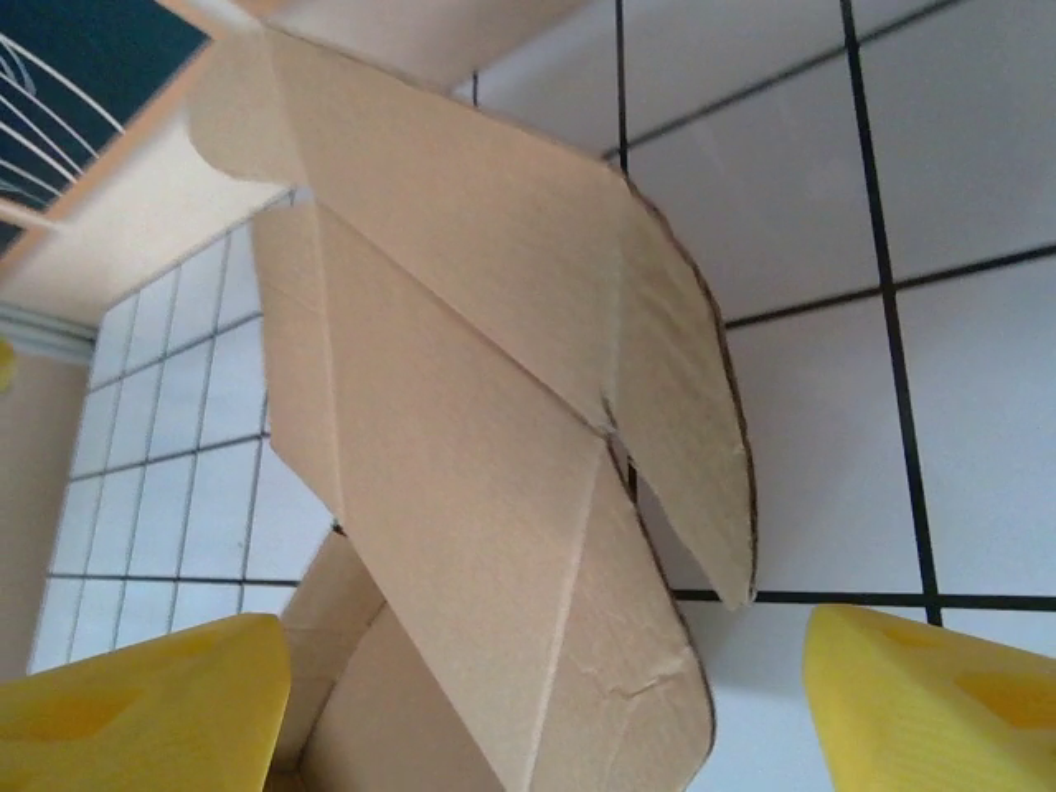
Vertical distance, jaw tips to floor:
6.0 inches
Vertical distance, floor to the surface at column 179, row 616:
0.0 inches
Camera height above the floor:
9.0 inches
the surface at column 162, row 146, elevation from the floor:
3.4 inches
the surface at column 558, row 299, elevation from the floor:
5.6 inches
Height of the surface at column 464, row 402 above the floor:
4.7 inches
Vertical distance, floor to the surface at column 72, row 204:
4.0 inches
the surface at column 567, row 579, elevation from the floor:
4.4 inches
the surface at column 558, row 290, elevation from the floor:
5.7 inches
